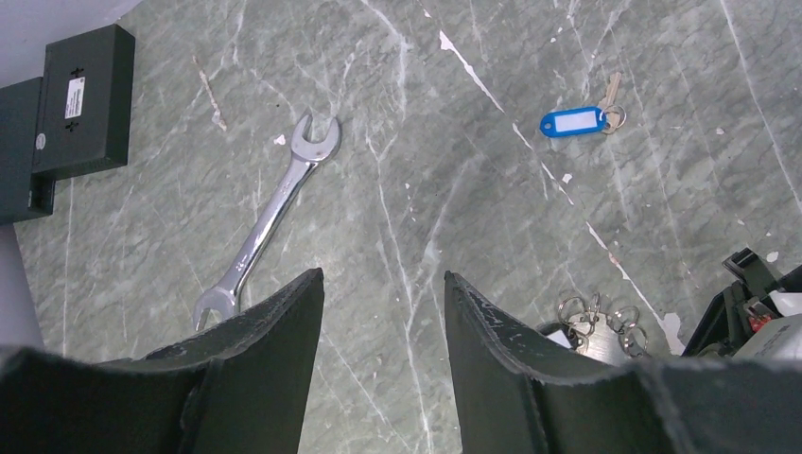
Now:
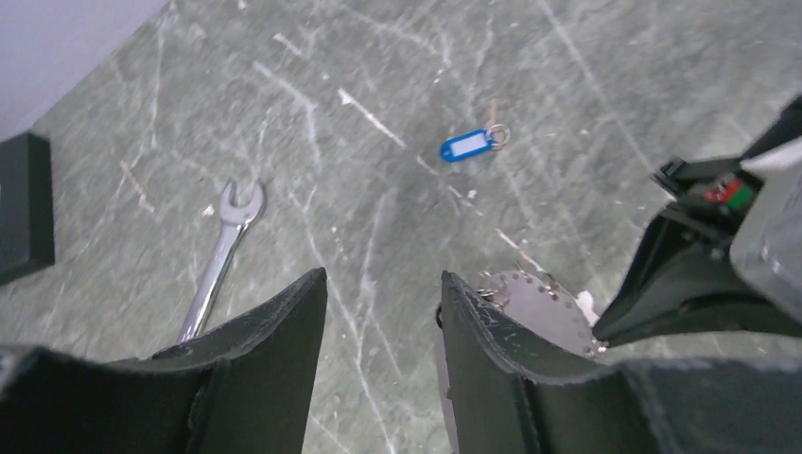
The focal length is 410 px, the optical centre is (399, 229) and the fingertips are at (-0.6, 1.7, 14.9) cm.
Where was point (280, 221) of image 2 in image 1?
[352, 166]
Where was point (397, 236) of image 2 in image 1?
[474, 208]
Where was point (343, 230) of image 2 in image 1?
[417, 189]
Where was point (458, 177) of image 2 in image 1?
[555, 156]
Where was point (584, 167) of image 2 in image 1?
[708, 174]
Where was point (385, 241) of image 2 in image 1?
[460, 210]
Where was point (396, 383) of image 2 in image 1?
[443, 360]
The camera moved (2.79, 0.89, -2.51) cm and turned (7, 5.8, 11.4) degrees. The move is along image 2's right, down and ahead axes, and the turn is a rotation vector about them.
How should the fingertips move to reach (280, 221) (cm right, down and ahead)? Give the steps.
In image 1: (352, 166)
Lens distortion: small
Without the rotation = (352, 166) rotated by (-7, -5.8, -11.4) degrees = (303, 230)
Parallax in x = 303 - 280 = 23 px
Pixels from centre = 303 - 399 = -96 px
Depth = (focal length * move right - pixels from centre * move ahead) / parallax = (410 * 2.79 - (-96) * (-2.51)) / 23 = (1143.9 - 240.96) / 23 = 902.94 / 23 = 39.3 cm
Right of the camera = (x - centre x) * depth / focal length = (280 - 399) * 39.3 / 410 = -11.4 cm
Down from the camera = (y - centre y) * depth / focal length = (221 - 229) * 39.3 / 410 = -0.8 cm
From the fingertips = (right, down, depth) - fingertips = (-11.4, -0.8, 39.3) - (-0.6, 1.7, 14.9) = (-10.8, -2.5, 24.4) cm
If I closed now, would that point be between the fingertips? no
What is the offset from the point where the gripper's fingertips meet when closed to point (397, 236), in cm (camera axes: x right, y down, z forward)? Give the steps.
In image 1: (474, 208)
Lens distortion: small
Without the rotation = (474, 208) rotated by (-7, -5.8, -11.4) degrees = (431, 248)
Parallax in x = 431 - 397 = 34 px
Pixels from centre = 431 - 399 = 32 px
Depth = (focal length * move right - pixels from centre * move ahead) / parallax = (410 * 2.79 - 32 * (-2.51)) / 34 = (1143.9 - (-80.32)) / 34 = 1224.22 / 34 = 36.0 cm
Right of the camera = (x - centre x) * depth / focal length = (397 - 399) * 36.0 / 410 = -0.2 cm
Down from the camera = (y - centre y) * depth / focal length = (236 - 229) * 36.0 / 410 = 0.6 cm
From the fingertips = (right, down, depth) - fingertips = (-0.2, 0.6, 36.0) - (-0.6, 1.7, 14.9) = (0.4, -1.1, 21.1) cm
If I closed now, would that point be between the fingertips? no
